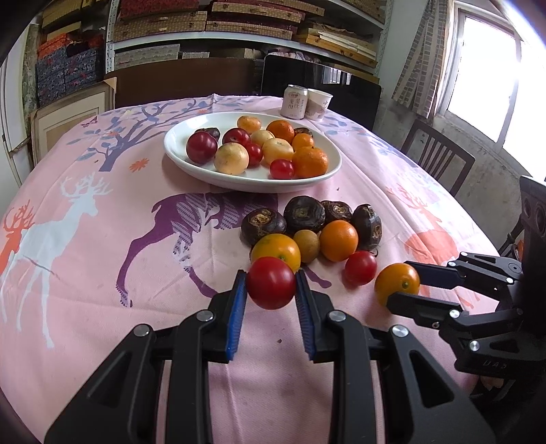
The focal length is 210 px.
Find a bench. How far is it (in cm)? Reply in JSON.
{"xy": [102, 260], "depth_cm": 14.1}
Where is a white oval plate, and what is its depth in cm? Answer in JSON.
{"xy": [186, 164], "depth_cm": 19.6}
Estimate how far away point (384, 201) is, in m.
0.269
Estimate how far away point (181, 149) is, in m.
0.262
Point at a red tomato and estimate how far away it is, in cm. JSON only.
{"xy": [271, 282], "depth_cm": 10.7}
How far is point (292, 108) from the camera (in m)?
0.485
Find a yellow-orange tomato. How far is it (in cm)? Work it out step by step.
Location: (276, 249)
Endpoints: (255, 245), (300, 256)
Apparent size = sqrt((300 - 255)^2 + (256 - 245)^2) = 46 px
Physical size: about 3.4 cm
Depth = focal length * physical size / apparent size = 210 * 3.4 / 46 = 15.5 cm
